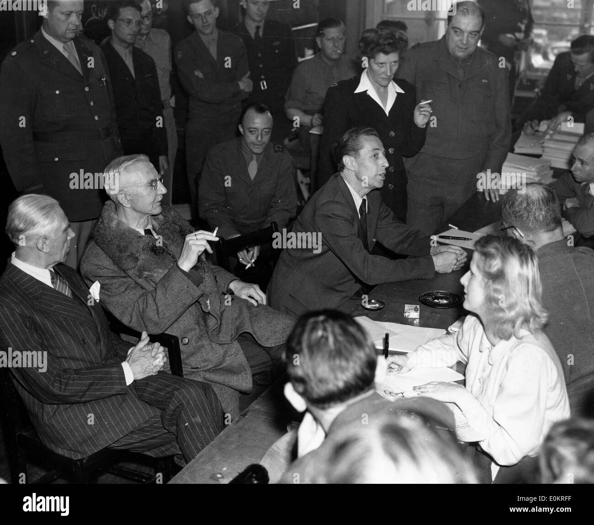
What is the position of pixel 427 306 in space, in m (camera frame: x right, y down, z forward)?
(0.59, 0.20, 2.94)

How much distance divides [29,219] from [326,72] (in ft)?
12.9

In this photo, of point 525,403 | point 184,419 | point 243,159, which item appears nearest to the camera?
point 525,403

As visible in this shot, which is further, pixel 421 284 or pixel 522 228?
pixel 421 284

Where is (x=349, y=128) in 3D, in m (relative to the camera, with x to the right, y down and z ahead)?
(0.33, -0.84, 4.11)

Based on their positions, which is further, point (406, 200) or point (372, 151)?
point (406, 200)

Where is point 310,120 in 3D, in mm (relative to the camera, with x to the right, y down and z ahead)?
(124, -1263, 5789)

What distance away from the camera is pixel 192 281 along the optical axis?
284 cm

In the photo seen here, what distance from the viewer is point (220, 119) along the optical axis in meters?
5.64

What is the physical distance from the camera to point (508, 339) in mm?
2074

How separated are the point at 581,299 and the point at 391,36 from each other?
7.33 ft

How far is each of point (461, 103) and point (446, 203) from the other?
0.70 m

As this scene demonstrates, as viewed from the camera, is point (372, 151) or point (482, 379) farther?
point (372, 151)

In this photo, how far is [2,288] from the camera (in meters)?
2.39

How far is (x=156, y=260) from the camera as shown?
9.70 ft

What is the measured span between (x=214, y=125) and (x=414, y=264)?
2981mm

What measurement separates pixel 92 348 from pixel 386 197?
2.33 meters

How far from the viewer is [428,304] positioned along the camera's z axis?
9.64ft

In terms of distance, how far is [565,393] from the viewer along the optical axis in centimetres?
206

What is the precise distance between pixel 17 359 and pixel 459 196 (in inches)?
130

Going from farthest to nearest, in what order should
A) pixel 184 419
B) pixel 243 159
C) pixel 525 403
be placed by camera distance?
pixel 243 159, pixel 184 419, pixel 525 403

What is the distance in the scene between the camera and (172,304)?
2.78m

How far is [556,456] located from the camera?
144 cm
